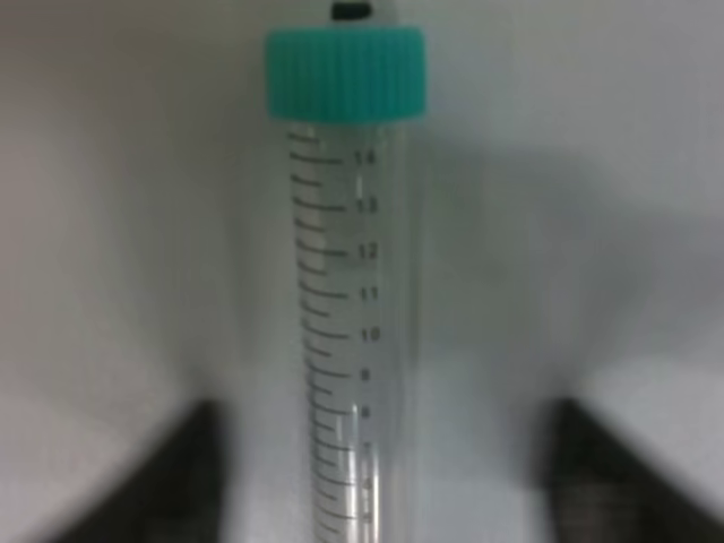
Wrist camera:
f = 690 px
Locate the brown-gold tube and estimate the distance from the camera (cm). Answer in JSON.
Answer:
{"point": null, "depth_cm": null}
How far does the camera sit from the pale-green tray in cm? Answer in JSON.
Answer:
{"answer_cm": null}
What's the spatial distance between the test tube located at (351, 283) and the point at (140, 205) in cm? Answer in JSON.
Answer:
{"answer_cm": 3.7}
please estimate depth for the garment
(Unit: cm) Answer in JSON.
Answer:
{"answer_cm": null}
